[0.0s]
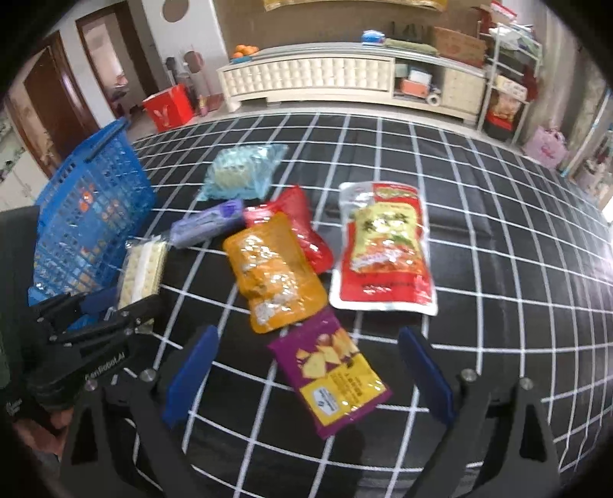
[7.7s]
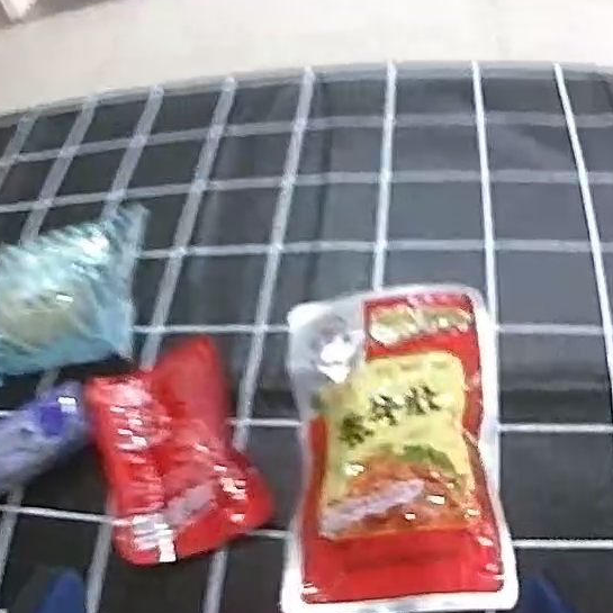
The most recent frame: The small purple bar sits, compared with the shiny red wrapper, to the left in the photo.
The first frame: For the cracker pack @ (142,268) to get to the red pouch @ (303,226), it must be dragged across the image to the right.
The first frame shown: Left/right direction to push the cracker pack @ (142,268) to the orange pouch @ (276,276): right.
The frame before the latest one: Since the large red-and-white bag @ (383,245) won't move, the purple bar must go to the right in the image to meet it.
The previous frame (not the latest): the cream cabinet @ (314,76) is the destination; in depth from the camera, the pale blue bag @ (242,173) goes farther
